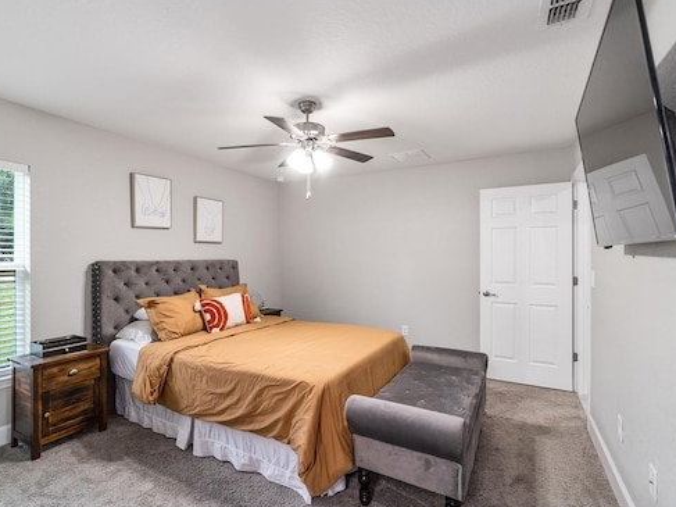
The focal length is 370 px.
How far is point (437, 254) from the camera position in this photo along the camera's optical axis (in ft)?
15.0

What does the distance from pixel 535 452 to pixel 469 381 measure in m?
0.69

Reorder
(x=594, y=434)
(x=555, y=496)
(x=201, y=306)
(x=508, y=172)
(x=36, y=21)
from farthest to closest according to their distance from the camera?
(x=508, y=172)
(x=201, y=306)
(x=594, y=434)
(x=555, y=496)
(x=36, y=21)

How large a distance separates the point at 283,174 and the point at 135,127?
81.5 inches

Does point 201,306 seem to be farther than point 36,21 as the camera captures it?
Yes

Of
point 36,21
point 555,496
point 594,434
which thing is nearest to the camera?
point 36,21

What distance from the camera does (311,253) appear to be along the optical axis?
5.34 meters

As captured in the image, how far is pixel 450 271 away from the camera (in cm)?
451

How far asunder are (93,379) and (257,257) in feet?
8.89

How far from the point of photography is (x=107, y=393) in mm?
2826

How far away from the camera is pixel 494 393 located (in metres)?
3.77

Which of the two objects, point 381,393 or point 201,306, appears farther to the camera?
point 201,306

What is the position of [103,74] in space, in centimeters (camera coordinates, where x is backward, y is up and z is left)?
(-226, 113, 149)

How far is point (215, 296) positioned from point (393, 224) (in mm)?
2404

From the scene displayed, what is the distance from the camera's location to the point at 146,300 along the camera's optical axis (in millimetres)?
3194

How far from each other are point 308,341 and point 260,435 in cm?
96

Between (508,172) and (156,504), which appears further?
(508,172)

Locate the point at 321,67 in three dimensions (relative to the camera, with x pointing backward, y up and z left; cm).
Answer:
(-225, 113, 11)

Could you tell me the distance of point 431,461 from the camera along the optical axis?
6.05ft

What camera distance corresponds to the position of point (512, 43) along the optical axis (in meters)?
2.09

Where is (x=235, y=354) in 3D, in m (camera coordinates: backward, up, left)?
(-2.61, -0.74, 0.75)

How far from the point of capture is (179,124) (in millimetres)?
3120

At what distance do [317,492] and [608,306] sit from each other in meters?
2.17
